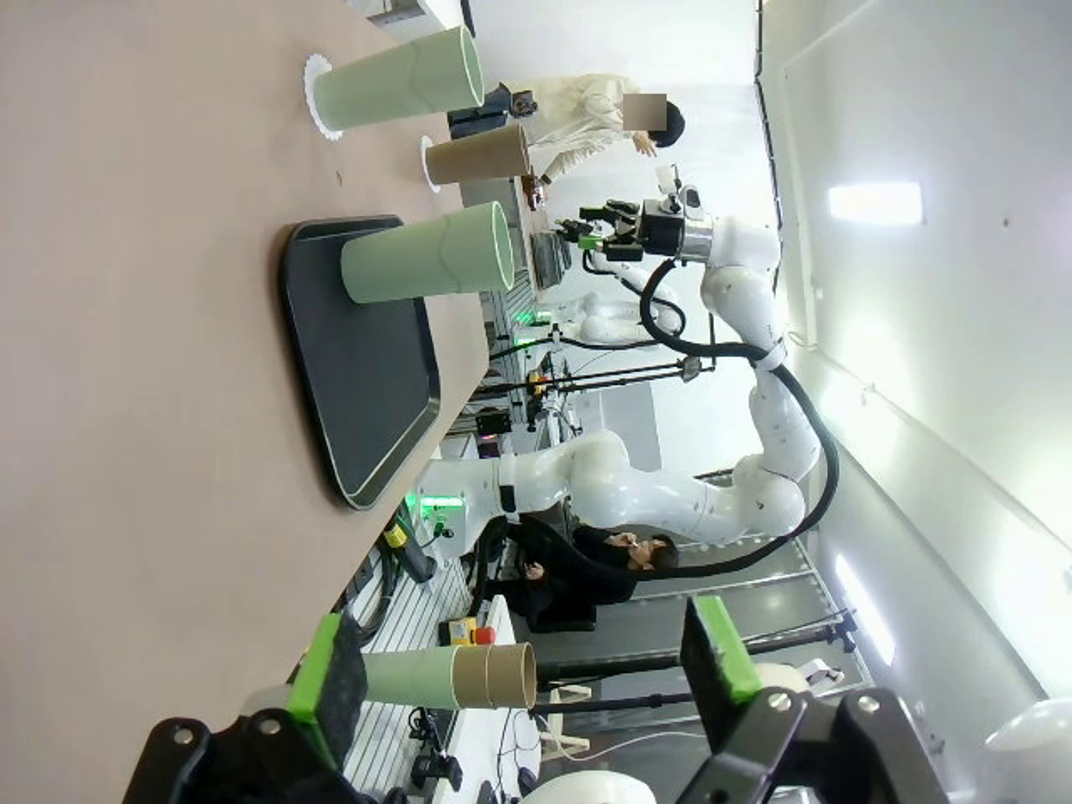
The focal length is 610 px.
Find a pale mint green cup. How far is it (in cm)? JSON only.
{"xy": [459, 252], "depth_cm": 53.5}
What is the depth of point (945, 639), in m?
2.489
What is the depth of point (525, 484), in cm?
105.9
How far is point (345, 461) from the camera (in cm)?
52.7
